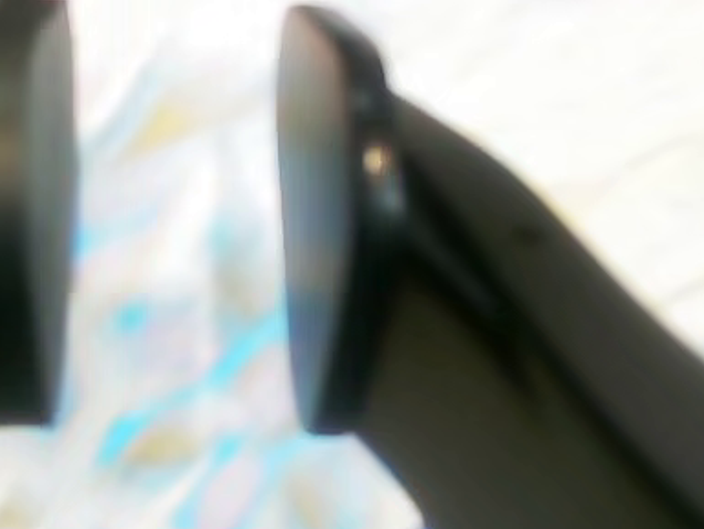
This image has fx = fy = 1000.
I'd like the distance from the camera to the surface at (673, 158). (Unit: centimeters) 21.0
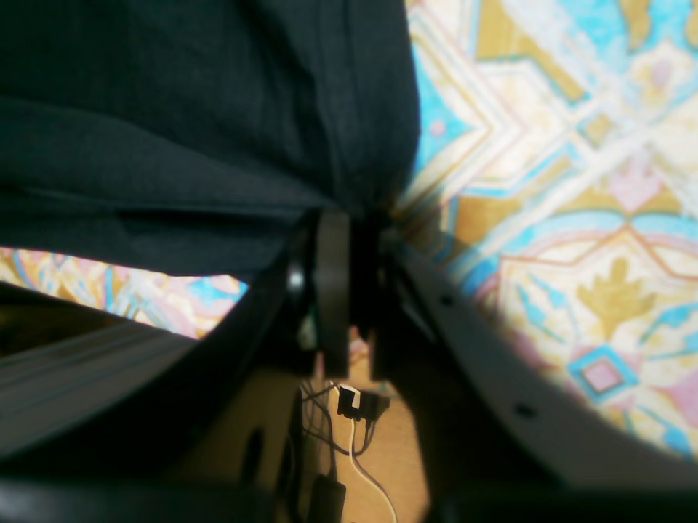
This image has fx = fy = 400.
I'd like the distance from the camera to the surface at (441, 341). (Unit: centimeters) 6.9
